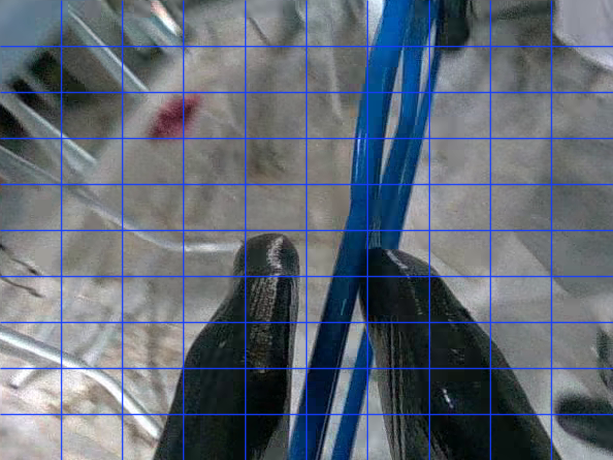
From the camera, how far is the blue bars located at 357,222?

94 mm

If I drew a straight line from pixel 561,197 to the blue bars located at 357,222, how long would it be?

951 mm

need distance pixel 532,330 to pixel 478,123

534 mm

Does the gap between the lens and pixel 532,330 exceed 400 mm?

yes

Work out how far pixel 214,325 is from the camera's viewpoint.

67 mm

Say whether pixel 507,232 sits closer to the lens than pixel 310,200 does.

yes

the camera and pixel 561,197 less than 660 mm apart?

no

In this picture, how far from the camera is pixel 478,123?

1050 mm

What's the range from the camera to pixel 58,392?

1053 mm

